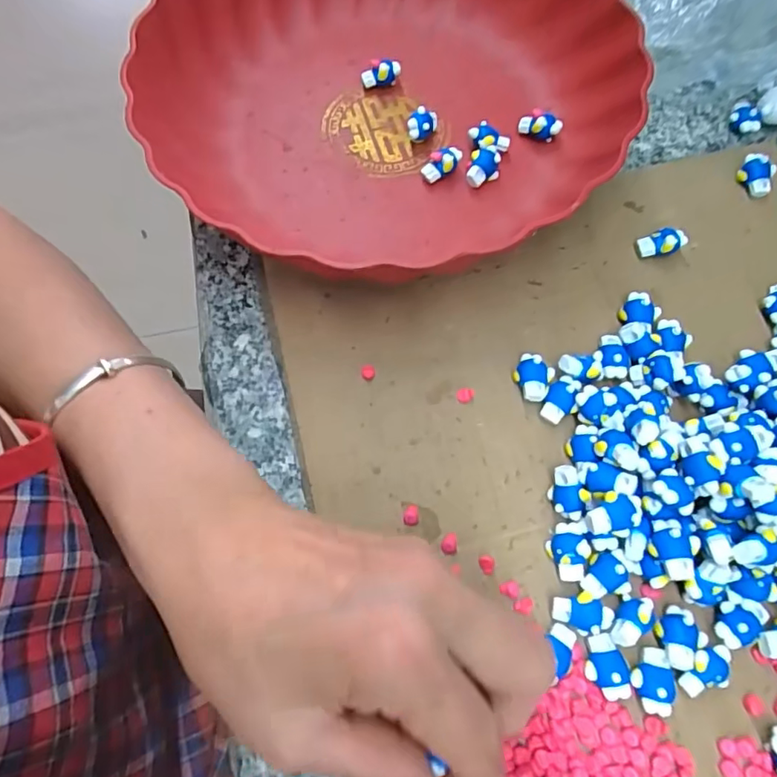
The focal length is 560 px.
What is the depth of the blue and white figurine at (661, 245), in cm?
27.5
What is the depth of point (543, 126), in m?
0.295
